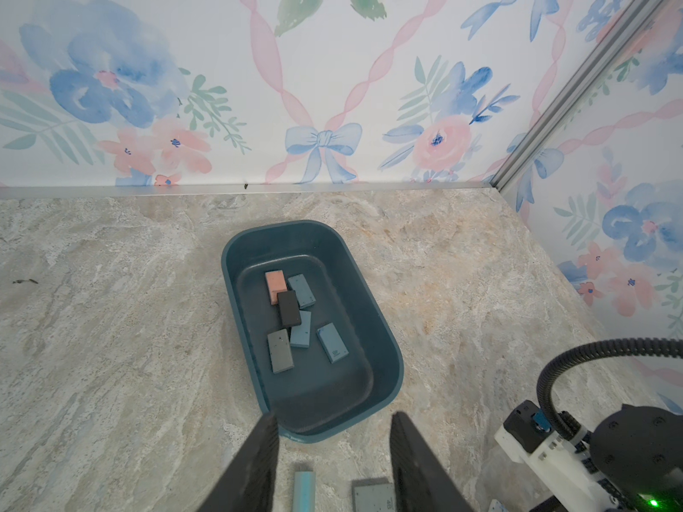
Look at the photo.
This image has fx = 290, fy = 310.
So how far away from us is the spot at pixel (377, 457) in this picture? Answer in cm.
Answer: 32.2
What's the z-distance of the spot at pixel (317, 280) from the camera? Answer in cm.
Answer: 42.7
Work out how far the spot at pixel (172, 314) is from the spot at pixel (488, 276). Answer in cm.
Answer: 51.9
From this vantage point, how far off is the spot at pixel (597, 277)? Answer in cm.
Answer: 60.6
Which one is closer to the lens, the spot at pixel (172, 314) or the spot at pixel (488, 276), in this image?
Answer: spot at pixel (172, 314)
which one is more distant the spot at pixel (89, 229) or the spot at pixel (192, 146)
Answer: spot at pixel (192, 146)
